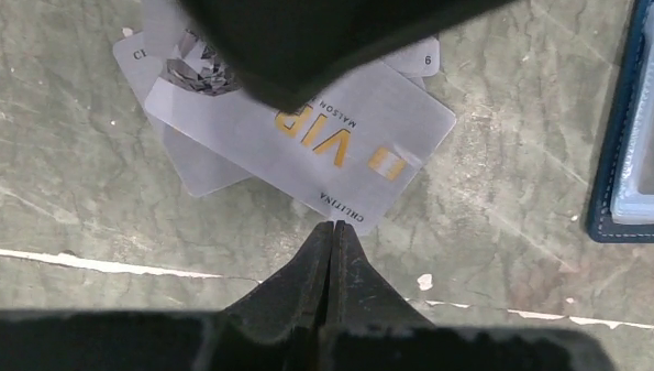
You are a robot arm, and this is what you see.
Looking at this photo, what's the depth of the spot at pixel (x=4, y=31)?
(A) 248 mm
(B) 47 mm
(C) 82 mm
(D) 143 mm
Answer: D
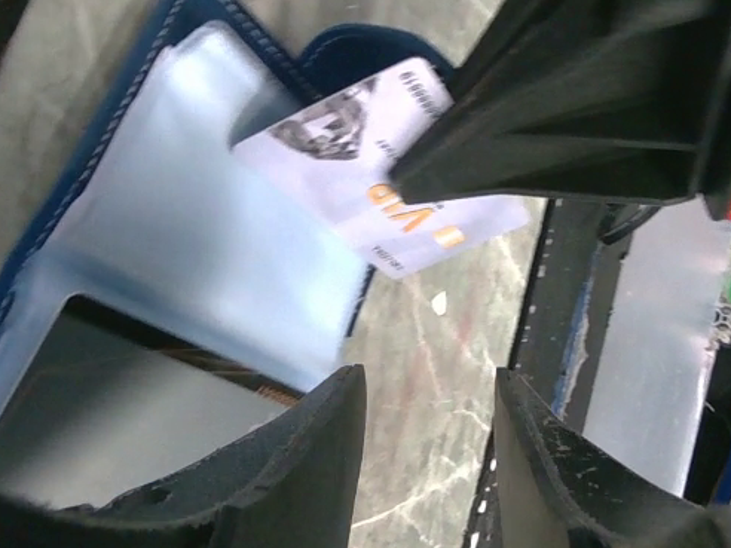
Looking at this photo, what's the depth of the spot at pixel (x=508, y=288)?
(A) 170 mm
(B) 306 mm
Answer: B
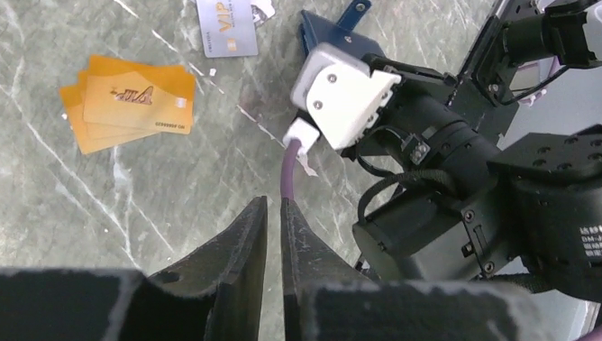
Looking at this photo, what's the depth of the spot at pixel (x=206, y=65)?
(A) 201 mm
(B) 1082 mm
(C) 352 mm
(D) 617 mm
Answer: C
